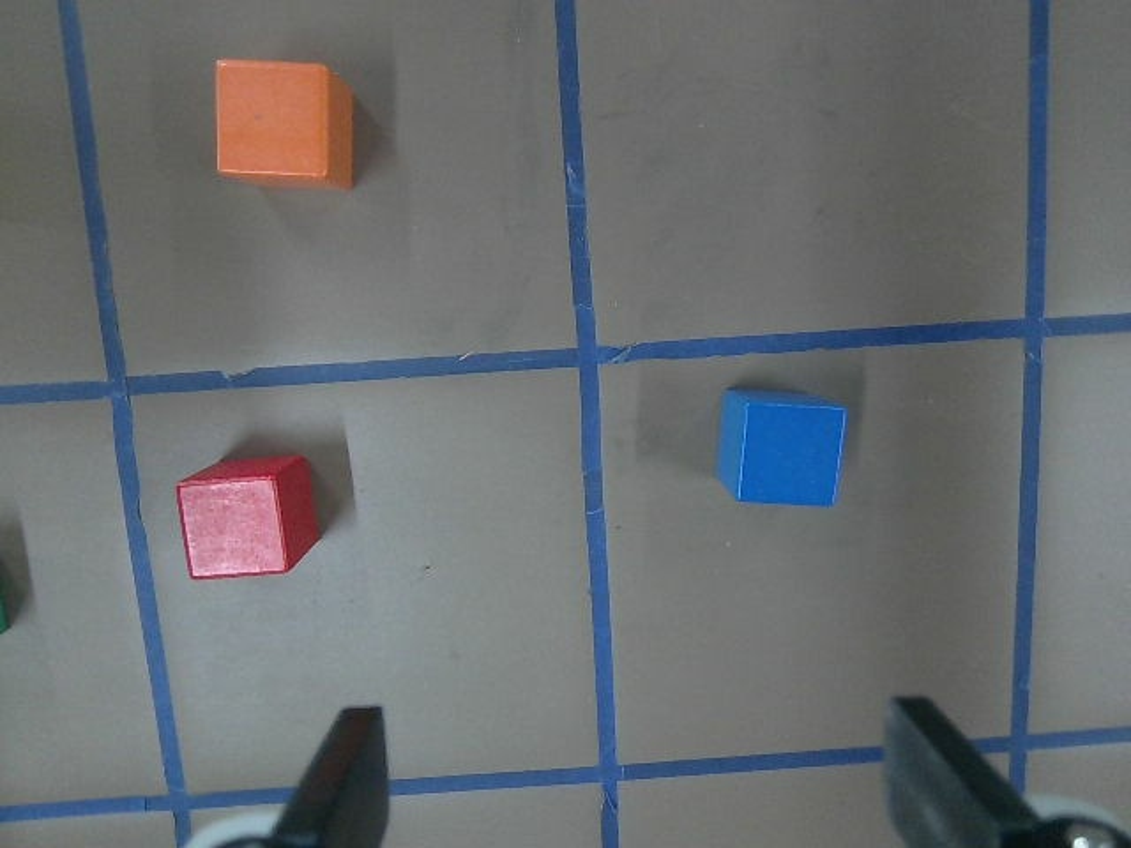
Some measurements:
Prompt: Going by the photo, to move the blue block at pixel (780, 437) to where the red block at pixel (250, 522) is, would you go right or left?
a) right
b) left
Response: b) left

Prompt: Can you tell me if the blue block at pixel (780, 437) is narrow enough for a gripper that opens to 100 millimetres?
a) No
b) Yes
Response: b) Yes

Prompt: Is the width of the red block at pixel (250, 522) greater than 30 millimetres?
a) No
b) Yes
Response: b) Yes

